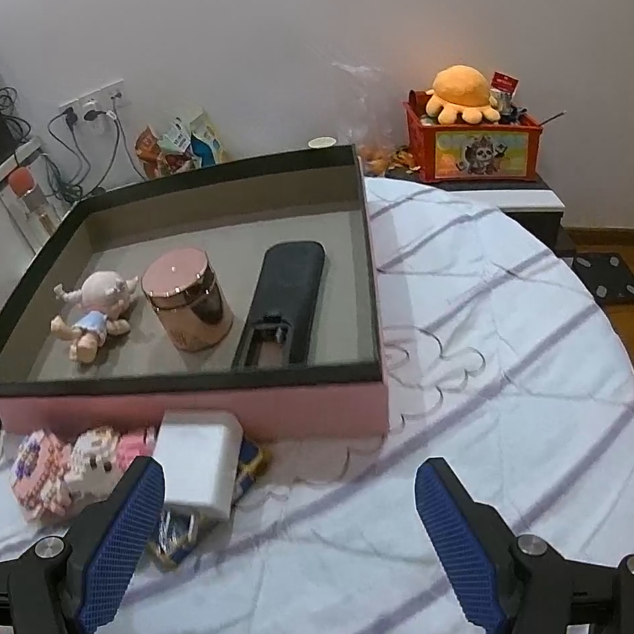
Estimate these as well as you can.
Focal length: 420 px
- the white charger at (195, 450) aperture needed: 40 millimetres
